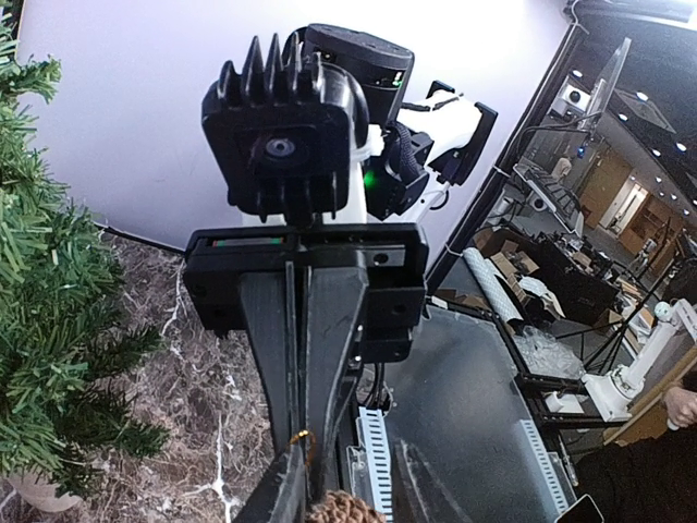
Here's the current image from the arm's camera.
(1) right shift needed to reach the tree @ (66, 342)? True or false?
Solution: False.
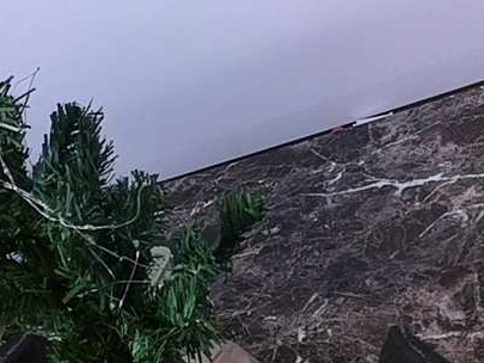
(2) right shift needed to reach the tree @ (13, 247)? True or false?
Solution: False.
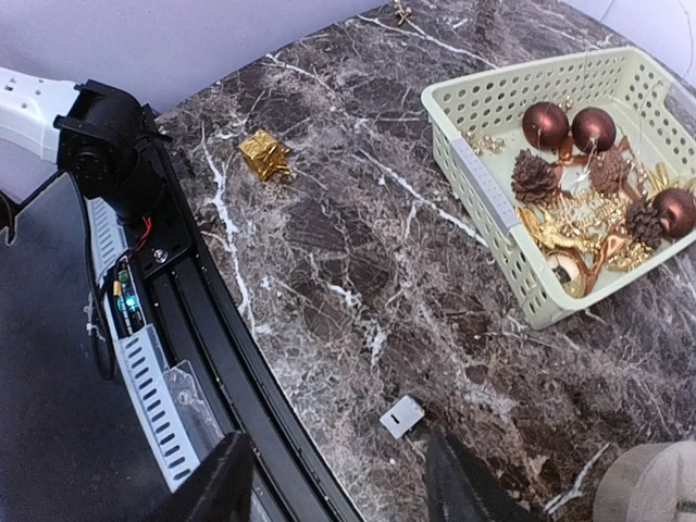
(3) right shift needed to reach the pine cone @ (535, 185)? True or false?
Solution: True.
